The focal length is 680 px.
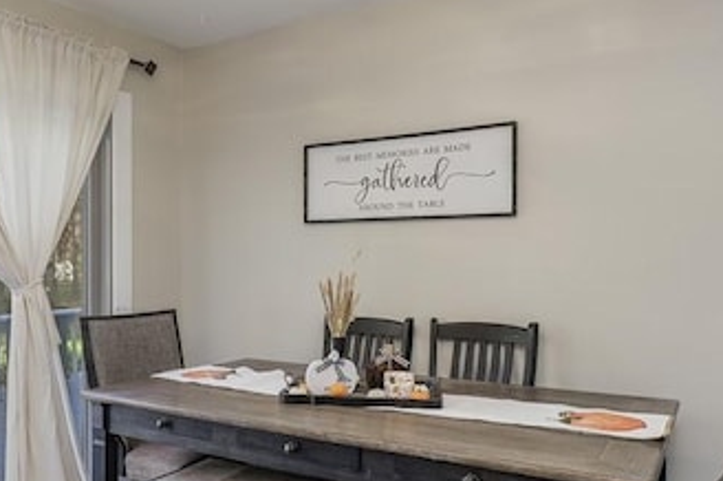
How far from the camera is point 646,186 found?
2.78 meters

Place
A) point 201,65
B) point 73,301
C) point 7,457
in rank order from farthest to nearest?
point 201,65, point 73,301, point 7,457

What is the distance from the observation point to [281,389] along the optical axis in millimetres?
2526

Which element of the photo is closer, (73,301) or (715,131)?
(715,131)

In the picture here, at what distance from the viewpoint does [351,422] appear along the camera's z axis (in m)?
2.06

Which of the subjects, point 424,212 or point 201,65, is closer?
point 424,212

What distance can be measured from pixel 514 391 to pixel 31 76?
2361 millimetres

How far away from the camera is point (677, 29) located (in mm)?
2740

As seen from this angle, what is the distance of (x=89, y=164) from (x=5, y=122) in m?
0.46

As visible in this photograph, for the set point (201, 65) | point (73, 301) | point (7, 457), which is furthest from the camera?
point (201, 65)

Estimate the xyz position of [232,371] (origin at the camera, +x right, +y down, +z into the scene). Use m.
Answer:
(-0.56, 0.56, 2.87)

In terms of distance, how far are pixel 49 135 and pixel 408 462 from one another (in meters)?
2.09

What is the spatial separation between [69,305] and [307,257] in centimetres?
121

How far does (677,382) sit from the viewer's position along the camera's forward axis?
107 inches

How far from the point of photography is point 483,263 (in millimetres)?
3050

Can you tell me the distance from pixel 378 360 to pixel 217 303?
4.80 ft

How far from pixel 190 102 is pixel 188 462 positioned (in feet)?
6.95

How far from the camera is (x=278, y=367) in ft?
10.1

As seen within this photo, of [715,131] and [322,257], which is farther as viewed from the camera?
[322,257]

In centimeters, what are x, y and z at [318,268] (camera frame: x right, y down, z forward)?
(-23, 14, 341)

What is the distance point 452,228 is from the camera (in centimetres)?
311

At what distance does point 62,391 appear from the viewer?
291 centimetres

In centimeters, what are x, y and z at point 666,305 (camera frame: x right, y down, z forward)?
(111, 24, 275)
